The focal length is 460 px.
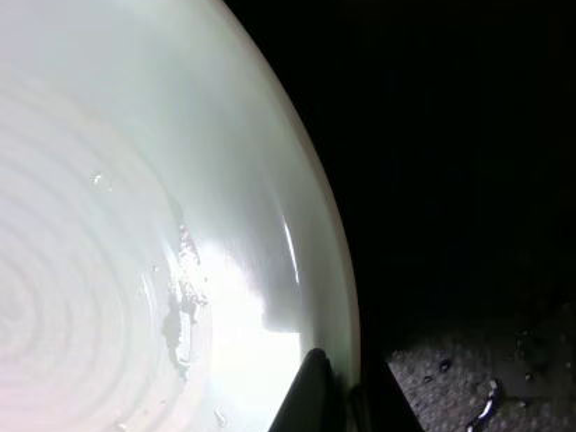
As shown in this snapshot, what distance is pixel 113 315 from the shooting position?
0.116m

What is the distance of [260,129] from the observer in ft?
0.309

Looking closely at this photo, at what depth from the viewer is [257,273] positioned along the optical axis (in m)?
0.103

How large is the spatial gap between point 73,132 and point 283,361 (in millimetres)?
70

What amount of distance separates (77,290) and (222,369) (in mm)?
41

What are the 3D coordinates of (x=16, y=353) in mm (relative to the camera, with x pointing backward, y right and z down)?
(-126, -72, 36)

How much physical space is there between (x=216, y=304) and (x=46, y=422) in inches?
2.59

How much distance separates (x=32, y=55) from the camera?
0.103 m

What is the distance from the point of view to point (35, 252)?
0.116 m

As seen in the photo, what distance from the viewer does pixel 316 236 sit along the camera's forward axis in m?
0.096

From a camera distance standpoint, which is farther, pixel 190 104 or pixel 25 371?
pixel 25 371

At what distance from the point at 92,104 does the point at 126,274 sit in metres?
0.040

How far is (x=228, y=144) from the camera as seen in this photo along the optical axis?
0.097m

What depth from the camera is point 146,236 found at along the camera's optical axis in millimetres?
108

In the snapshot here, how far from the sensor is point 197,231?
0.104 metres

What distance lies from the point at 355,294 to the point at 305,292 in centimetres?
1.1

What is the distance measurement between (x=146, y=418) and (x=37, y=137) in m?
0.075

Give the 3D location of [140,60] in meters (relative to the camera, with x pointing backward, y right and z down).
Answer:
(-0.097, -0.030, -0.032)

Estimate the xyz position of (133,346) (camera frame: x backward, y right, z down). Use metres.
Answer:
(-0.117, -0.038, 0.033)

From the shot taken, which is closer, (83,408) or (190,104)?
(190,104)
